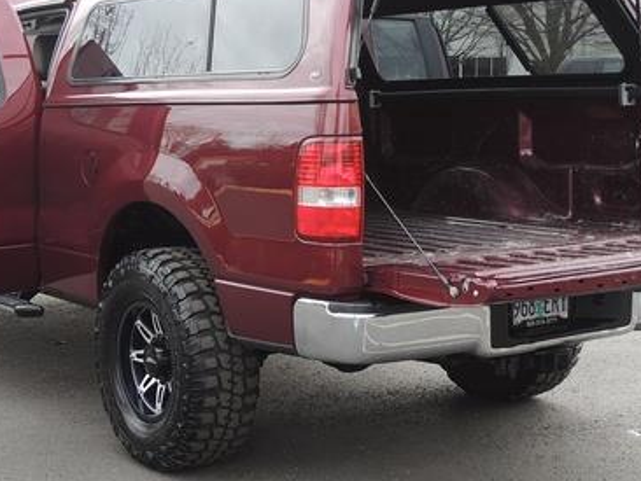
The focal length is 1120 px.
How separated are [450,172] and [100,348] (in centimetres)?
215

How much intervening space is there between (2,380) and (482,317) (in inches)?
121

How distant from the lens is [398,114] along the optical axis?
6.17 metres

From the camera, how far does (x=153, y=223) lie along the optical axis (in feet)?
16.1

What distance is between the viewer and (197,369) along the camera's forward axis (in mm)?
4270

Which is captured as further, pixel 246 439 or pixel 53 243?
pixel 53 243

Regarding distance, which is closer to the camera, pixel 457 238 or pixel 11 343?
pixel 457 238

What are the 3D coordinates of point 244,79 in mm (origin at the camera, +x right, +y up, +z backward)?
(-289, 612, -4221)

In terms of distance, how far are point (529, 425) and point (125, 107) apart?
7.85 feet

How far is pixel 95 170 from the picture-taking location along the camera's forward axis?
4948 mm

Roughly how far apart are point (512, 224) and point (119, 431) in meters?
2.15

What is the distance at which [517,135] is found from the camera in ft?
18.4

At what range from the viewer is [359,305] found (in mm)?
3857

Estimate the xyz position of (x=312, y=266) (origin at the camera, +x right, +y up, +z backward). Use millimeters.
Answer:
(-28, -90, -3883)

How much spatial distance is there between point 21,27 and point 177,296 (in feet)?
7.16

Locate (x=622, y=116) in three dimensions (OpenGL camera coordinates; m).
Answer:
(1.38, 0.57, -5.12)

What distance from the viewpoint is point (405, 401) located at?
5729 mm

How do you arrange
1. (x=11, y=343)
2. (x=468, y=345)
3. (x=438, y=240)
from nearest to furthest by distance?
(x=468, y=345)
(x=438, y=240)
(x=11, y=343)

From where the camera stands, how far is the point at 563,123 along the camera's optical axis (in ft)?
17.6

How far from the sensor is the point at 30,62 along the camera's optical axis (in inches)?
222

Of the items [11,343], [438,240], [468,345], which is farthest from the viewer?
[11,343]

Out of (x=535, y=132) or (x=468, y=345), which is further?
(x=535, y=132)

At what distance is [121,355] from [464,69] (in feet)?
8.18
